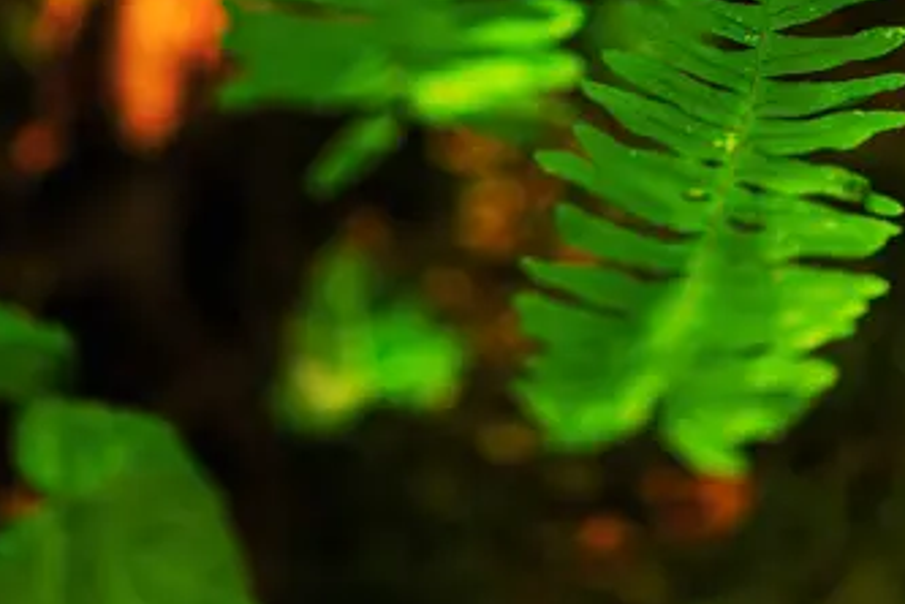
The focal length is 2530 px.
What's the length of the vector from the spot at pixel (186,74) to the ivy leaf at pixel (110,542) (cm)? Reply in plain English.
Straight-line distance, the spot at pixel (186,74) to the ivy leaf at pixel (110,542): 11.4 cm.
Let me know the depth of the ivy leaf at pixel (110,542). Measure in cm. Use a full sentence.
The picture puts the ivy leaf at pixel (110,542) at a depth of 45.2 cm.
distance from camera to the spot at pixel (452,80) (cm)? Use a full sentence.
The range from the camera to the spot at pixel (452,80) is 44.8 cm.
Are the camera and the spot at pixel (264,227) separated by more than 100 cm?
no
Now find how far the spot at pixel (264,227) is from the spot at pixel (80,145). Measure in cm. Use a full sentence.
A straight line from the spot at pixel (80,145) to the spot at pixel (264,227) would be 4.3 cm long.
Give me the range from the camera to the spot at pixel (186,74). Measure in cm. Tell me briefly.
The spot at pixel (186,74) sits 53.4 cm from the camera.
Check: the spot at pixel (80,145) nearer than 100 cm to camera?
yes
